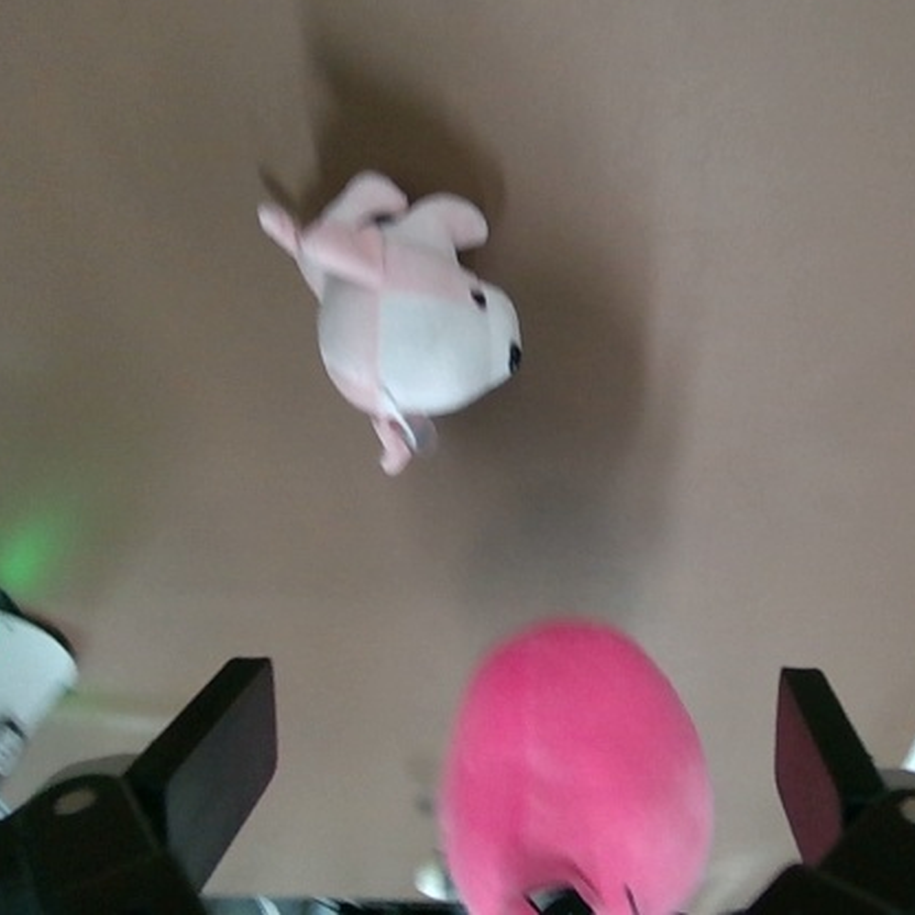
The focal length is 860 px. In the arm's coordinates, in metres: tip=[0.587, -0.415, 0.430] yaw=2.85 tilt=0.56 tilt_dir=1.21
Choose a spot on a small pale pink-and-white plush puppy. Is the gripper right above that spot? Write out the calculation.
Small pale pink-and-white plush puppy: pixel (421, 337)
Spot straight below the gripper: (588, 68)
Error right in the image ≈ -0.108 m
Error up in the image ≈ -0.152 m
Image right, in the arm's axes = (cos(yaw), sin(yaw)) = (cos(2.85), sin(2.85)) = (-0.958, 0.287)
Image up, in the arm's axes = (-sin(yaw), cos(yaw)) = (-0.287, -0.958)
Move = error right * image right + error up * image up = -0.108 * (-0.958, 0.287) + (-0.152) * (-0.287, -0.958) = (0.147, 0.115) m
New position = tip + move = (0.587, -0.415) + (0.147, 0.115) = (0.734, -0.300) m
Distance to move = sqrt(0.147^2 + 0.115^2) = 0.187 m
Lined up (within 0.02 m)? 0.187 >= 0.02, so no
